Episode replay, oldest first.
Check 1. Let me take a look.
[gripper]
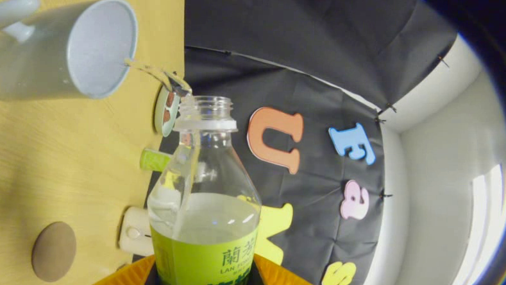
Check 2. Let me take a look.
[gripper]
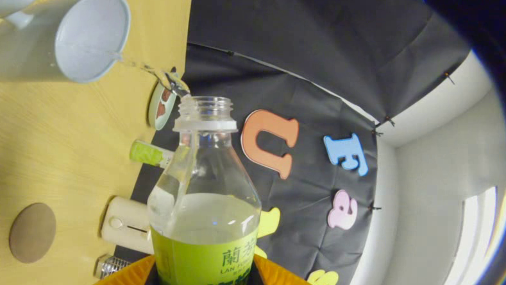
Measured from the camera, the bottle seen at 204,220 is 0.084 metres away.
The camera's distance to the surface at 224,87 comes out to 0.911 metres.
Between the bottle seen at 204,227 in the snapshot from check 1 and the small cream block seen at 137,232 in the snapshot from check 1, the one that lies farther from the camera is the small cream block.
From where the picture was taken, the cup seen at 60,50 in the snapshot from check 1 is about 0.057 metres away.
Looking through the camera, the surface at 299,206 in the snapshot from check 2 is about 0.863 metres away.
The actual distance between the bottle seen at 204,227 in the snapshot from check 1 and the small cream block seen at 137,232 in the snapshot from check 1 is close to 0.596 metres.
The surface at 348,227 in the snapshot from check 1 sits 0.885 metres from the camera.
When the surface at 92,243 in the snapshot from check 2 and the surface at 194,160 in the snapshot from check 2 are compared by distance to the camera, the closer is the surface at 194,160 in the snapshot from check 2.
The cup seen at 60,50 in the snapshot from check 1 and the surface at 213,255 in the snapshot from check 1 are 0.142 metres apart.
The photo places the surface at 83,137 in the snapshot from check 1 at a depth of 0.252 metres.
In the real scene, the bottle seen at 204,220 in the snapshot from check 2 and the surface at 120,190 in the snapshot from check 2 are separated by 0.693 metres, point to point.
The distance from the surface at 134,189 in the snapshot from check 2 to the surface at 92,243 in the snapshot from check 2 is 0.397 metres.
